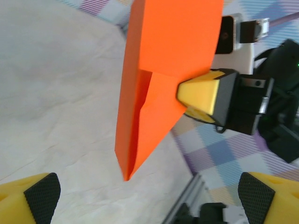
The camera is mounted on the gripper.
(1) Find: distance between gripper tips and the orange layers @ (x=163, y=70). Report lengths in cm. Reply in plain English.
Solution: It measures 9.4 centimeters.
